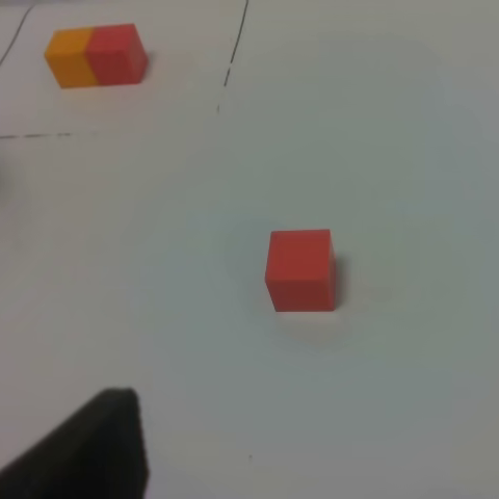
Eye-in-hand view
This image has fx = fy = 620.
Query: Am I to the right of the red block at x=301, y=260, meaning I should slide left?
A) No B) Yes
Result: B)
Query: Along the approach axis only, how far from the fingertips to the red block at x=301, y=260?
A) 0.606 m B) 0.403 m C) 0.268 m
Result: C)
